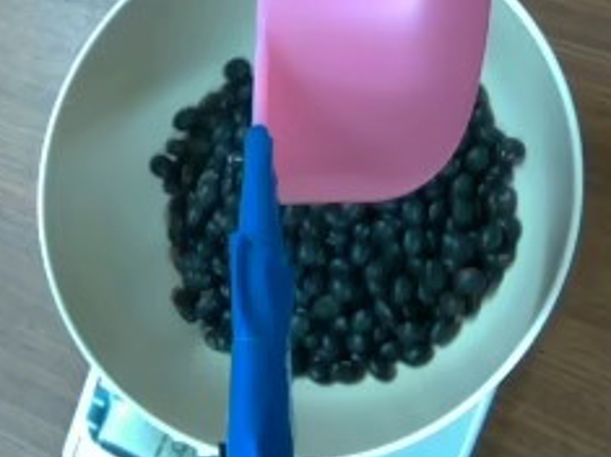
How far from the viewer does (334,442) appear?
250 millimetres

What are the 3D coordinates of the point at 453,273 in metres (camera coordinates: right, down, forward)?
(0.049, 0.015, 0.283)

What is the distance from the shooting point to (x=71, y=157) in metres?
0.28

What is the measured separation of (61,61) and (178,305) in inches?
6.15

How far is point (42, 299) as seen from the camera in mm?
383

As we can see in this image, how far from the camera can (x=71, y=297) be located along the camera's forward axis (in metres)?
0.27

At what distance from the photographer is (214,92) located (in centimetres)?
31.8

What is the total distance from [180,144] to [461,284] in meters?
0.12

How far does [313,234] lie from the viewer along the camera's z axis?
0.942 ft

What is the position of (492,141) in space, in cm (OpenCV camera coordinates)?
(6.2, -2.9, 28.4)

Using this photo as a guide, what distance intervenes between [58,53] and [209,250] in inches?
6.14

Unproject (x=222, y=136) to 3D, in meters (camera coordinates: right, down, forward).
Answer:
(-0.031, -0.034, 0.308)

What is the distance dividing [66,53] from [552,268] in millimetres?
259

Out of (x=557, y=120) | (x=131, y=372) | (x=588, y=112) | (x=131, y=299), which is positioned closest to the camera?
(x=557, y=120)

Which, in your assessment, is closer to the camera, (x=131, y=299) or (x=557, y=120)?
(x=557, y=120)

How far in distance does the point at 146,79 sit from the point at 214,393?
112mm

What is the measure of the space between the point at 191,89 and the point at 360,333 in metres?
0.11

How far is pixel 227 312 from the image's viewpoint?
297 millimetres

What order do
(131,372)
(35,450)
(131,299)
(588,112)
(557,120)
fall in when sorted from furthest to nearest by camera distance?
(35,450) > (588,112) > (131,299) > (131,372) > (557,120)

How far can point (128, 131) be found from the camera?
11.90 inches

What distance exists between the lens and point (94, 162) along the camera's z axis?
0.29 m

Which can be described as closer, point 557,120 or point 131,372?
point 557,120
